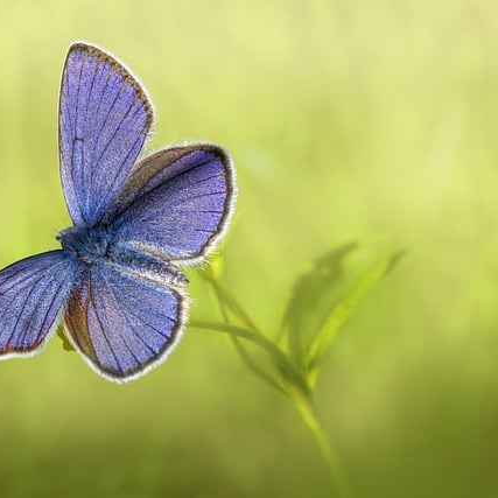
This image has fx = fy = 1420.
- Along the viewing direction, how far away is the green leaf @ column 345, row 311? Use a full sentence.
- The green leaf @ column 345, row 311 sits 13 cm from the camera.
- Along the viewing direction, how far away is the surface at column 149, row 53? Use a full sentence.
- The surface at column 149, row 53 sits 14 cm from the camera.
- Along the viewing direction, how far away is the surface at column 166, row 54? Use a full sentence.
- The surface at column 166, row 54 sits 14 cm from the camera.
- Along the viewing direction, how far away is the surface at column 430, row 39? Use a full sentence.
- The surface at column 430, row 39 sits 14 cm from the camera.
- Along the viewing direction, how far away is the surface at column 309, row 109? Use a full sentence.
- The surface at column 309, row 109 sits 14 cm from the camera.
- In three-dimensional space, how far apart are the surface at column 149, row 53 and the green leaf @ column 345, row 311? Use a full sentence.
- The distance from the surface at column 149, row 53 to the green leaf @ column 345, row 311 is 3 cm.
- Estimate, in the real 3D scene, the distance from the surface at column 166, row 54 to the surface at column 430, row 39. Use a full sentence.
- The surface at column 166, row 54 and the surface at column 430, row 39 sit about 3 cm from each other.
